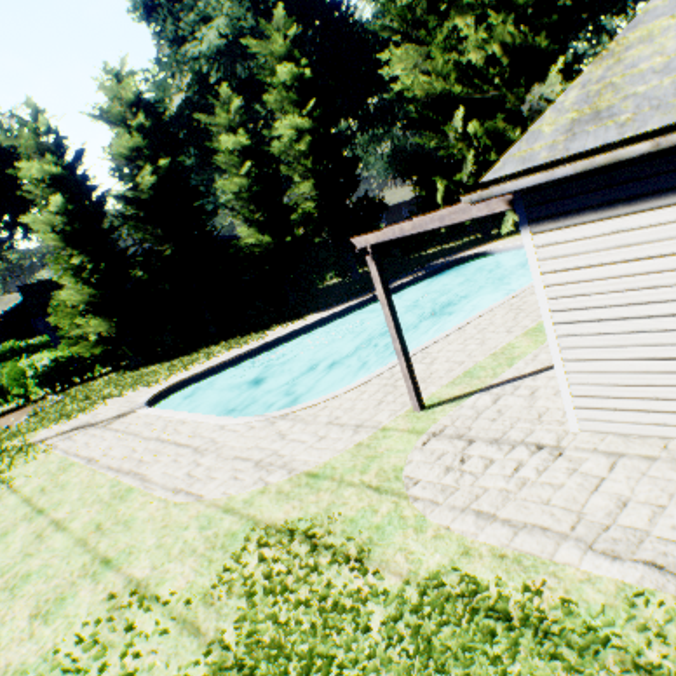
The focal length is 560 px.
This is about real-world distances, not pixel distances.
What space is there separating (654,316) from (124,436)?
13.1m

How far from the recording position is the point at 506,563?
5.19m

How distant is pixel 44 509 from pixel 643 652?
35.9 feet

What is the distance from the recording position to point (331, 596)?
5.66 meters

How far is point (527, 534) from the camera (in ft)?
18.0

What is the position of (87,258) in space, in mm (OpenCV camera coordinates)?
(-10944, -3574, 26233)

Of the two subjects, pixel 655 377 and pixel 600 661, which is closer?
pixel 600 661

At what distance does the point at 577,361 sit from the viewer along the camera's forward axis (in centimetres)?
673

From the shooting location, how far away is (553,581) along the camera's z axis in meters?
4.75

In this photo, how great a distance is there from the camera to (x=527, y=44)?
93.8 feet

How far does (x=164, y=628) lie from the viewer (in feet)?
19.9

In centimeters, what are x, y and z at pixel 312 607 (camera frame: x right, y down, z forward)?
(-21, 262, 555)

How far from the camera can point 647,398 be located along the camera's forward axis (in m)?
6.20

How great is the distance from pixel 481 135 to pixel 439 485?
2843 centimetres

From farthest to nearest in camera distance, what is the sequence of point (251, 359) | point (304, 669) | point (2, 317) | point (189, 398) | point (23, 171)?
1. point (2, 317)
2. point (23, 171)
3. point (251, 359)
4. point (189, 398)
5. point (304, 669)

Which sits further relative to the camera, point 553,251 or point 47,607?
point 47,607

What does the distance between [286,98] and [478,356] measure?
1073 inches

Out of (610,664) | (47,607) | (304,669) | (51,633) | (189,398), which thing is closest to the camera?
(610,664)

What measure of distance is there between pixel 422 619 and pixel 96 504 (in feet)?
25.5

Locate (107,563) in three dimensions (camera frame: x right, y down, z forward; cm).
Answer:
(-313, 312, 821)

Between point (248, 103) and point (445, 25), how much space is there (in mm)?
16446

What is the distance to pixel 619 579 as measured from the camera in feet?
14.7
